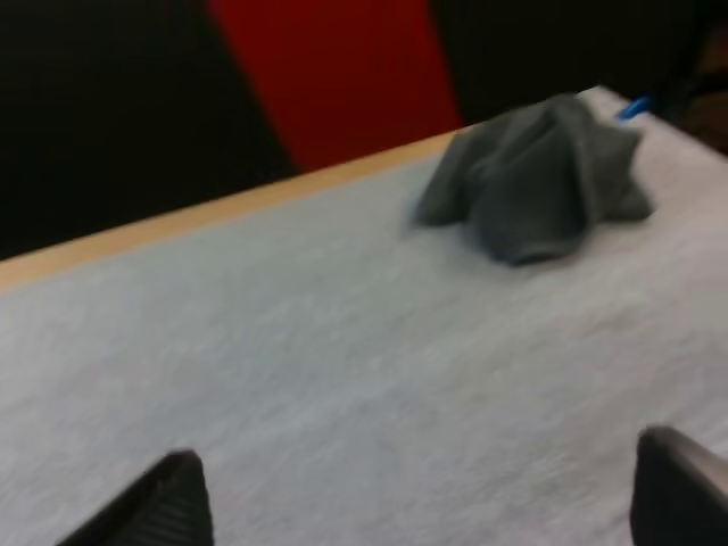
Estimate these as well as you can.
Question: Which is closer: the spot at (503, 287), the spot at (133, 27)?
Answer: spot at (503, 287)

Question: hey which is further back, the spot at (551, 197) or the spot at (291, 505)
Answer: spot at (551, 197)

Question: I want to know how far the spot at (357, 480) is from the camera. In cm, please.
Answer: 43.5

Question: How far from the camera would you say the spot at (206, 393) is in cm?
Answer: 47.6

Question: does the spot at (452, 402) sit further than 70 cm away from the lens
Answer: Nope.

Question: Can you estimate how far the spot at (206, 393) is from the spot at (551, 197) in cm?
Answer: 34.5

